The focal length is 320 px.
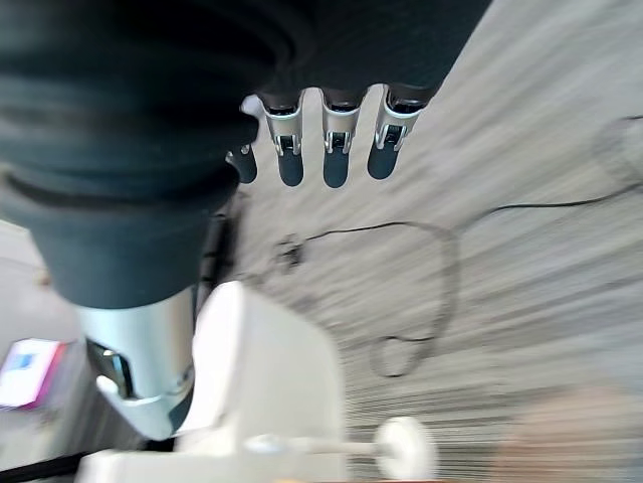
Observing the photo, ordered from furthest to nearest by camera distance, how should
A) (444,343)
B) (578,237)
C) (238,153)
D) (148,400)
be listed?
1. (444,343)
2. (578,237)
3. (238,153)
4. (148,400)

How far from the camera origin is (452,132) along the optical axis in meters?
0.899

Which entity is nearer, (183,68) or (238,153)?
(183,68)

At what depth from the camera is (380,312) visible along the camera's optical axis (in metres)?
0.895

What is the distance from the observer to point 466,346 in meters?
0.675

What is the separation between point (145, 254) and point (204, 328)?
102.9 centimetres

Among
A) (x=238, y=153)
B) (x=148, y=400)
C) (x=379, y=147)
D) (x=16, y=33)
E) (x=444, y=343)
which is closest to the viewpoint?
(x=16, y=33)

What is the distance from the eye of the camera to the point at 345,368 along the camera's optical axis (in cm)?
91.5

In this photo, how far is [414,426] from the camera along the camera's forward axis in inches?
27.85

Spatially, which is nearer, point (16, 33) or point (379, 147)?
point (16, 33)

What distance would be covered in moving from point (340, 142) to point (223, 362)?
0.723m

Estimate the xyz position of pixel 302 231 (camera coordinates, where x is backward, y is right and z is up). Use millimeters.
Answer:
(-1415, -14, 110)

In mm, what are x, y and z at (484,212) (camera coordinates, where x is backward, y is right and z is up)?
(-744, 417, 102)

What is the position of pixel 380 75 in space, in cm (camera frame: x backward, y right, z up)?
(-7.6, 1.8, 4.3)

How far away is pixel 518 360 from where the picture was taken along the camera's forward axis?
585 mm

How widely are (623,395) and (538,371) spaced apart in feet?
0.385

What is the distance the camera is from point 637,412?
42.8 cm

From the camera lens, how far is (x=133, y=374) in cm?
6.5

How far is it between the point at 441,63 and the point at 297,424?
0.786 meters

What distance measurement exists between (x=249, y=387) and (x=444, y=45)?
2.408 ft

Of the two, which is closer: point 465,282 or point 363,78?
point 363,78

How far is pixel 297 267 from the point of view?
1332 millimetres

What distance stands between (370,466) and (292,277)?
737 millimetres
